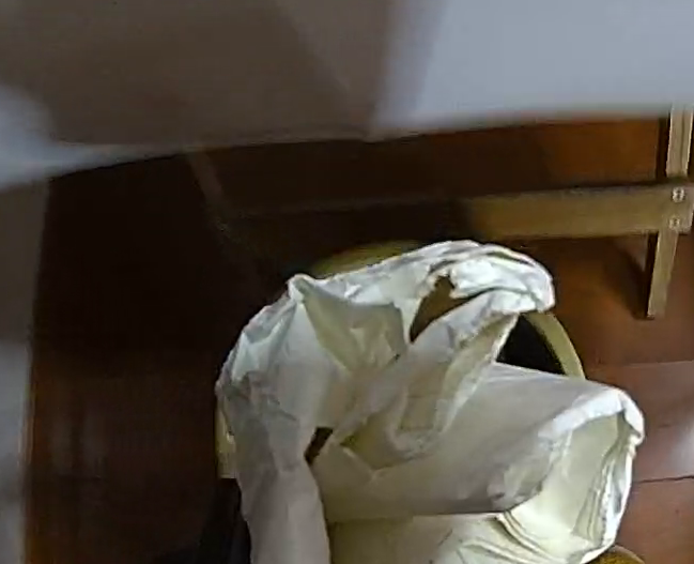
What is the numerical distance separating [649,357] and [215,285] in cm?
47.8

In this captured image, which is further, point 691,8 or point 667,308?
point 667,308

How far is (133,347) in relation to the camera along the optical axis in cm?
74.6

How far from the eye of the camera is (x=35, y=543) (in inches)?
25.97

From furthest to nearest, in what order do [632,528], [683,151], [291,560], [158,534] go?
[158,534] > [632,528] > [683,151] > [291,560]

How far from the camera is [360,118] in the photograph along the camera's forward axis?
13.5 cm

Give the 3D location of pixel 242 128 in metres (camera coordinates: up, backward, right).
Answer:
(0.033, -0.139, -0.022)

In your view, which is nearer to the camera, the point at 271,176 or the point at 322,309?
the point at 322,309

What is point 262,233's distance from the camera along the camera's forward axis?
1.812 feet

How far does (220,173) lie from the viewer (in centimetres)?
55.6

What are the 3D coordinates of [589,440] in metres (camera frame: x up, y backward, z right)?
(-0.024, -0.097, 0.039)

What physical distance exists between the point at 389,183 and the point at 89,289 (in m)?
0.384

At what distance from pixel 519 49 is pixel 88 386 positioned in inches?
28.98

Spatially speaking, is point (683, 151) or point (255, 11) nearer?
point (255, 11)

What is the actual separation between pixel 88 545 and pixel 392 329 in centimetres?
74.3

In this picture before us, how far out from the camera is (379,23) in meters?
0.101

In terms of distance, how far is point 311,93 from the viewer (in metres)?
0.124

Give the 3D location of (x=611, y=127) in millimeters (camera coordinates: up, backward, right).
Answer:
(172, -679, 292)

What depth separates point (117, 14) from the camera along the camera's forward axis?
96mm

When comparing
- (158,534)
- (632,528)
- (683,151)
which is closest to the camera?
(683,151)

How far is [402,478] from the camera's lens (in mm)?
89

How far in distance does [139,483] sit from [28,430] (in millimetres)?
143

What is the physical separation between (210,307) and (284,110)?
631 millimetres
